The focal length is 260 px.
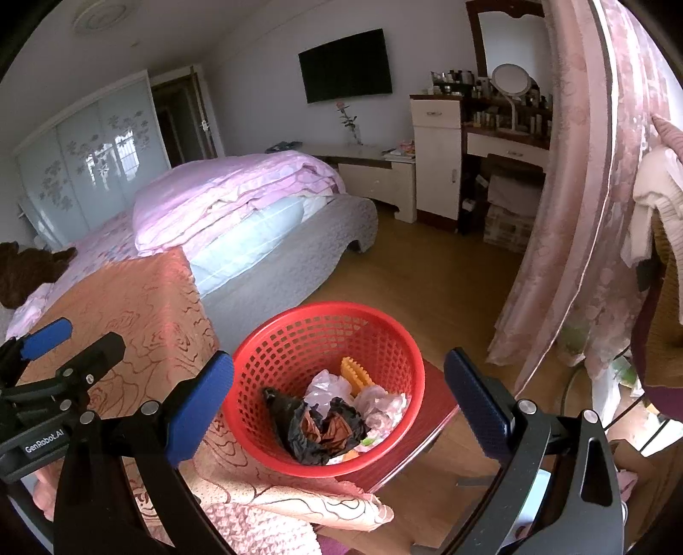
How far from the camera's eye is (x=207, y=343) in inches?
13.55

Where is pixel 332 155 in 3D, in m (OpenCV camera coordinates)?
(-0.048, -0.930, 1.788)

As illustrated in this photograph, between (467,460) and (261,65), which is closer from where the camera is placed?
(467,460)

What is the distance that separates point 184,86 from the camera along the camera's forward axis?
263.3 centimetres

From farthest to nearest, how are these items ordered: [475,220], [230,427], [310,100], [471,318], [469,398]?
[310,100], [475,220], [471,318], [230,427], [469,398]

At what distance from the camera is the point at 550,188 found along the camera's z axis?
0.38m

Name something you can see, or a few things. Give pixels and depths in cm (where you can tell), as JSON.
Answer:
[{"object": "black bag", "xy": [316, 431], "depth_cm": 21.8}, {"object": "red mesh basket", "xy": [273, 363]}, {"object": "pink curtain", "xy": [588, 213]}, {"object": "dark red stool", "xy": [439, 420], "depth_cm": 34.1}]

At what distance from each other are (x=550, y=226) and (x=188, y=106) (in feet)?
14.56

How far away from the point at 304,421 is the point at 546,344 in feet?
1.72

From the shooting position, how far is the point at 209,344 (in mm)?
348

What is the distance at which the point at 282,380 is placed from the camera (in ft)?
1.09

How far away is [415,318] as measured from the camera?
990 millimetres

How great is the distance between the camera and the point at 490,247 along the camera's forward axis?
1261 mm

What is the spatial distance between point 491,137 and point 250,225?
1.13 meters

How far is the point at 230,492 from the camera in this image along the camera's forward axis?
0.444 feet

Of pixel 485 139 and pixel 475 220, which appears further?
pixel 475 220

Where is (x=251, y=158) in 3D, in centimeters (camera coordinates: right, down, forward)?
(-43.3, -60.7, 115.2)

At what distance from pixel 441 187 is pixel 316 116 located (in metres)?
1.48
